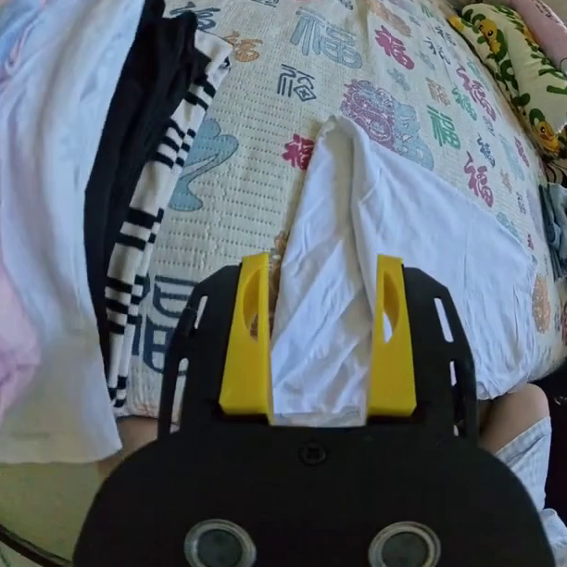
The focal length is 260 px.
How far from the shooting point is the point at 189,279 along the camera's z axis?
0.832 ft

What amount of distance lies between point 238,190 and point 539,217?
1.08 metres

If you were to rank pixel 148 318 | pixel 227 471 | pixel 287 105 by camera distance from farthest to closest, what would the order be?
1. pixel 287 105
2. pixel 148 318
3. pixel 227 471

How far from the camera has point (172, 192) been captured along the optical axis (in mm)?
259

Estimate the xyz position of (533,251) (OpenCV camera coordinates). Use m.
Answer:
(0.766, -0.074, 0.559)

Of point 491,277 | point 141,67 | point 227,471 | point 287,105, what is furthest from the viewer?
point 491,277

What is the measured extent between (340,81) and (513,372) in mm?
725

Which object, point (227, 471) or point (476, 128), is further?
point (476, 128)

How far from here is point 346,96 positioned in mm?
353

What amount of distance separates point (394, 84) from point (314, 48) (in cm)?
19.2

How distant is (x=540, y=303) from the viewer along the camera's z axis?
54.9cm

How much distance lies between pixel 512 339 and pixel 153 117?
73.2 cm

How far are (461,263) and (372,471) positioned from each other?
0.46m

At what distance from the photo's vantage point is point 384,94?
39.0cm

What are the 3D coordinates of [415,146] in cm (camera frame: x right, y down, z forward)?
(24.2, -25.1, 39.6)

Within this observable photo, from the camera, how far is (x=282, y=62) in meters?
0.32

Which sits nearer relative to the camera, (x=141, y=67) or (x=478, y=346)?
(x=141, y=67)

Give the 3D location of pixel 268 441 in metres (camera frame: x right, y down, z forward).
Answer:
(-0.004, 0.036, 0.054)

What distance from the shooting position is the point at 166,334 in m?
0.24

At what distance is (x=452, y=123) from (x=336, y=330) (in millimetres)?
585

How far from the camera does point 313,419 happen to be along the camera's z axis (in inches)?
11.15

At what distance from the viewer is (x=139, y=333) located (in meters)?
0.23

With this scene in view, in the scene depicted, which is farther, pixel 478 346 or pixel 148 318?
pixel 478 346
